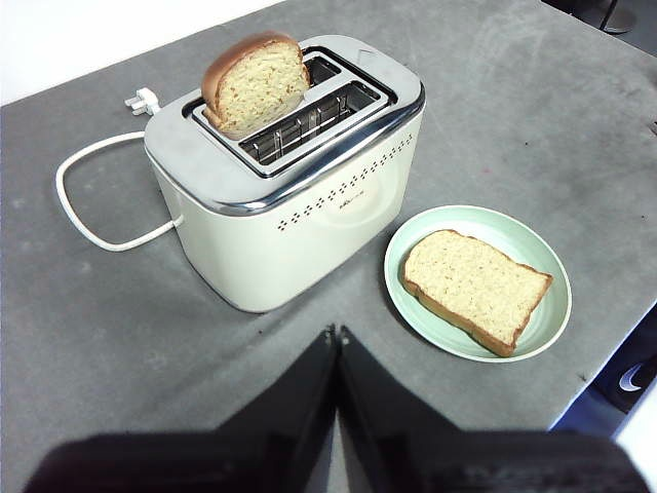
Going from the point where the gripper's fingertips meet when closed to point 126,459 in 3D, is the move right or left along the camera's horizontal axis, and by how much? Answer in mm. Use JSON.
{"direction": "left", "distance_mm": 24}

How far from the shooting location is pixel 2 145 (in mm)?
642

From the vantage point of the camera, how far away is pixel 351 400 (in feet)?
0.309

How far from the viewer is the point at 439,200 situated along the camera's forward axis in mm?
610

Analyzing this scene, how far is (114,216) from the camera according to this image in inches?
22.63

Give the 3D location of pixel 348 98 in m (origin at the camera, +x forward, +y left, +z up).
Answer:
(0.455, -0.012, 0.145)

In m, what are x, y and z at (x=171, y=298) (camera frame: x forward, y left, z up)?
(0.508, 0.178, -0.056)

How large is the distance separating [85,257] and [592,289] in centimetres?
58.1

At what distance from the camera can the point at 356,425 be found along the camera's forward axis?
0.091m

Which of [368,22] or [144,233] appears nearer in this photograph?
[144,233]

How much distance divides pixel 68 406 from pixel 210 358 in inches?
5.23

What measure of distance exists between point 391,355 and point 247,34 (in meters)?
0.644

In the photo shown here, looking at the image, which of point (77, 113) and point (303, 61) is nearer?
point (303, 61)

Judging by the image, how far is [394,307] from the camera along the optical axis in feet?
1.669

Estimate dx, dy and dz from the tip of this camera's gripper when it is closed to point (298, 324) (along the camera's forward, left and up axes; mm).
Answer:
(361, 40, -55)

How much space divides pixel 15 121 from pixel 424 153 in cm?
58.7

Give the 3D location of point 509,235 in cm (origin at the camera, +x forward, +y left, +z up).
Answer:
(56.4, -21.0, 1.4)

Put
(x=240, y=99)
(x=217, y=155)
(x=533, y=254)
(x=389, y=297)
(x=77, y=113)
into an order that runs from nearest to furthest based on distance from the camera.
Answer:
(x=217, y=155) < (x=240, y=99) < (x=389, y=297) < (x=533, y=254) < (x=77, y=113)

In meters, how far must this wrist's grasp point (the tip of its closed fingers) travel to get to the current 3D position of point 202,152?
0.292

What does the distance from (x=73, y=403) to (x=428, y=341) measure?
0.345 meters

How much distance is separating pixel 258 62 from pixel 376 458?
0.384 meters

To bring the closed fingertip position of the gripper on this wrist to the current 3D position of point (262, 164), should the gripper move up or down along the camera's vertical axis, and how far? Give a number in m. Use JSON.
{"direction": "up", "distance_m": 0.093}

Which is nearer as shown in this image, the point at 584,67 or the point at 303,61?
the point at 303,61

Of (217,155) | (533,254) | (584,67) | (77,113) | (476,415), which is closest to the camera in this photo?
(217,155)

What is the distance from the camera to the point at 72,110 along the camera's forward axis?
2.262ft

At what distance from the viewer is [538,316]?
1.667 ft

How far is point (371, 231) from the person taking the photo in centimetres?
52.3
